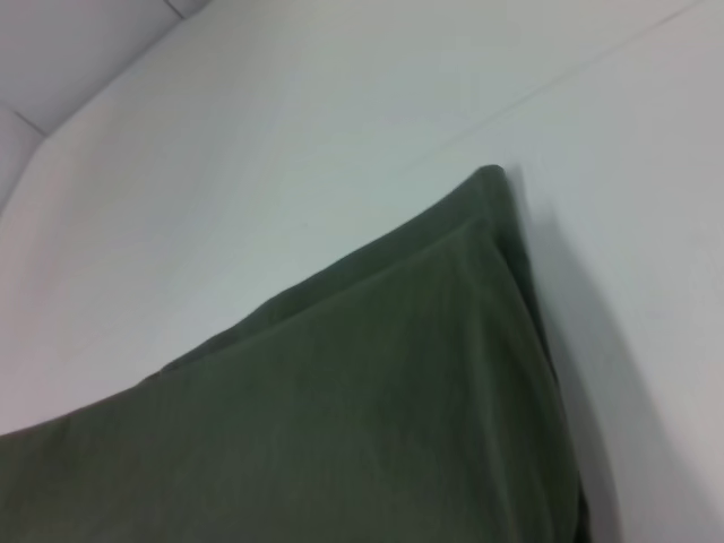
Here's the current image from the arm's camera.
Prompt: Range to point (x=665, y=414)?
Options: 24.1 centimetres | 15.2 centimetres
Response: 24.1 centimetres

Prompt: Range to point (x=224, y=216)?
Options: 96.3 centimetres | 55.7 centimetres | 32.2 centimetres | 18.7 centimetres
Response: 55.7 centimetres

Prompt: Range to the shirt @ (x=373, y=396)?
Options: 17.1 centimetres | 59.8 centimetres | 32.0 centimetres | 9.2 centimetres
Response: 32.0 centimetres

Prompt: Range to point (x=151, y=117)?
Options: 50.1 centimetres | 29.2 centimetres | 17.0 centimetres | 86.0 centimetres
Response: 86.0 centimetres

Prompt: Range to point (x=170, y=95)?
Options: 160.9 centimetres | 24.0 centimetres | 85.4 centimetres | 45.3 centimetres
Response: 85.4 centimetres

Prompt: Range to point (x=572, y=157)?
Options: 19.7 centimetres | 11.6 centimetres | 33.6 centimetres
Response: 33.6 centimetres

